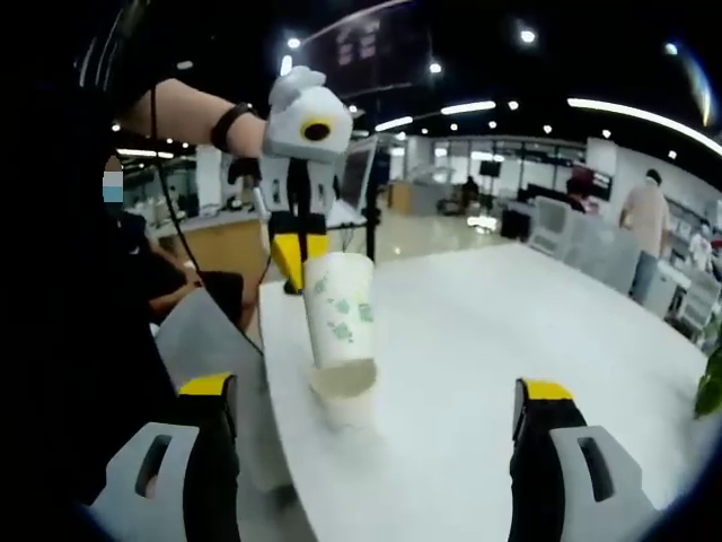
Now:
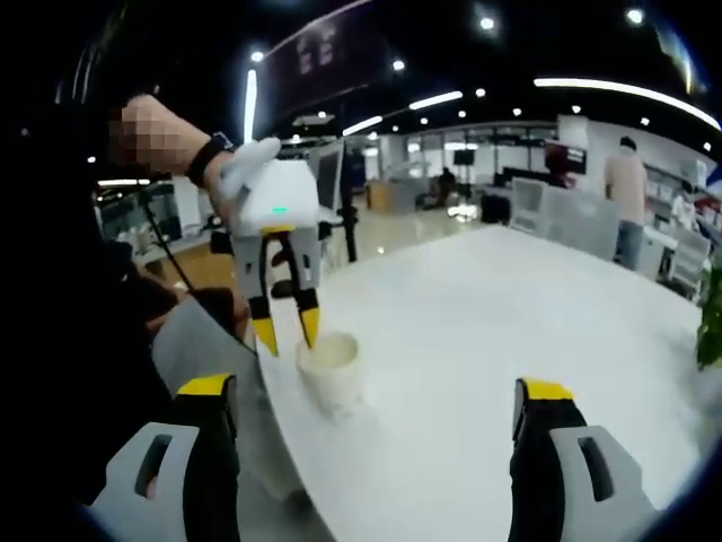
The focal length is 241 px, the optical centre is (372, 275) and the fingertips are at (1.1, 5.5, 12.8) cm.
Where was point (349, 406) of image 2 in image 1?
[355, 419]
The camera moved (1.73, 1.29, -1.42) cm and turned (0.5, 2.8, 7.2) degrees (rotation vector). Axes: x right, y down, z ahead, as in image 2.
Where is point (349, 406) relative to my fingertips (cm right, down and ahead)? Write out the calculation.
Match in image 1: (355, 419)
Lens distortion: too large to triangulate
Depth by eye ≈ 26.1 cm
Right of the camera ≈ -2.8 cm
Down from the camera ≈ 16.0 cm
From the fingertips = (right, down, depth) - fingertips = (-2.8, 16.0, 26.1) - (1.1, 5.5, 12.8) = (-3.9, 10.5, 13.3) cm
Would the fingertips close on that exact spot? no
